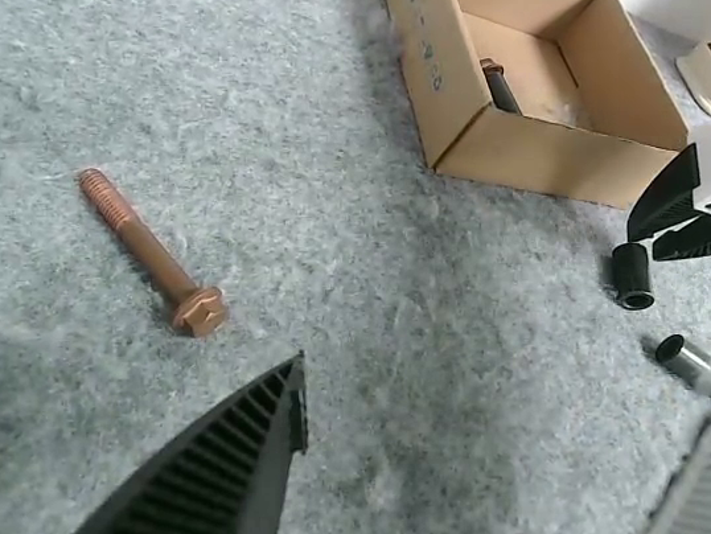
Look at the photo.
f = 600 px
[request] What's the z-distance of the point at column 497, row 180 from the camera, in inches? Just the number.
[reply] 12.8
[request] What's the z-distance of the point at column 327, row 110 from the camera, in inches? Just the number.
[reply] 11.8
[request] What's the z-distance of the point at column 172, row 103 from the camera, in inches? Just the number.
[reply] 10.2
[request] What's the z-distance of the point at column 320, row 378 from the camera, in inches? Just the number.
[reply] 8.7
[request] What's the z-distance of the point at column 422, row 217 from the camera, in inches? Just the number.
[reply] 11.4
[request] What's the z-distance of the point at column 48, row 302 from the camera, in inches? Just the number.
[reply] 7.6
